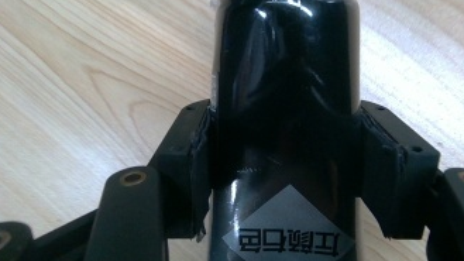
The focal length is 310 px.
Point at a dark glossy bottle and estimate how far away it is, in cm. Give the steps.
Position in the image: (284, 171)
Edge pixels: (213, 105), (357, 105)
Apparent span = 357 - 213 = 144 px
Actual span ≈ 3.9 cm
Depth = focal length · actual span / apparent span = 310 · 3.9 / 144 = 8.4 cm
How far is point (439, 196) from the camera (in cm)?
6.8
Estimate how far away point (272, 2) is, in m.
0.08
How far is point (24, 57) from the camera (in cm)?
15.9
